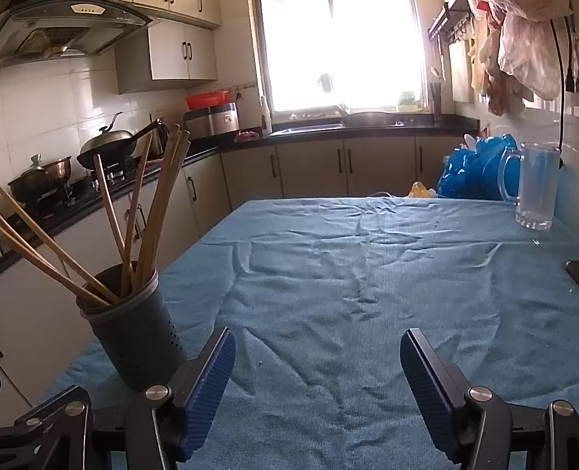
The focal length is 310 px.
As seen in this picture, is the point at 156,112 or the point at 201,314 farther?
the point at 156,112

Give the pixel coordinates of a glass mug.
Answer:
(535, 188)

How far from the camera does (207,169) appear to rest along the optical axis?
1.611 m

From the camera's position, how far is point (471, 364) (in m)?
0.213

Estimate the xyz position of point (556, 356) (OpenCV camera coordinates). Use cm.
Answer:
(24.8, 11.2, 18.5)

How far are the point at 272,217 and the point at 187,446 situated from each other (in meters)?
0.550

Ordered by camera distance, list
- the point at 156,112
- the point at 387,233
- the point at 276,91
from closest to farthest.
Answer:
1. the point at 387,233
2. the point at 156,112
3. the point at 276,91

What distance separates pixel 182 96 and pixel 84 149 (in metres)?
1.185

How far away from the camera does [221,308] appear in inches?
13.71

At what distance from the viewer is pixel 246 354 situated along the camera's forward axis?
27.4 cm

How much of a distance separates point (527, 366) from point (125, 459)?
35.2 cm

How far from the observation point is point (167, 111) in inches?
77.23

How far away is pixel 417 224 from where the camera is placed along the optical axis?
1.615ft

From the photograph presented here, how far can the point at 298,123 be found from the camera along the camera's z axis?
204.7cm

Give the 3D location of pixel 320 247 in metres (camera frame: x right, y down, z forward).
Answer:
(0.047, 0.020, 0.460)

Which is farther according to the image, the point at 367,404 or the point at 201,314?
the point at 201,314

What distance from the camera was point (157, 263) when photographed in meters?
1.244

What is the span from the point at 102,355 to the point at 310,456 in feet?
0.843
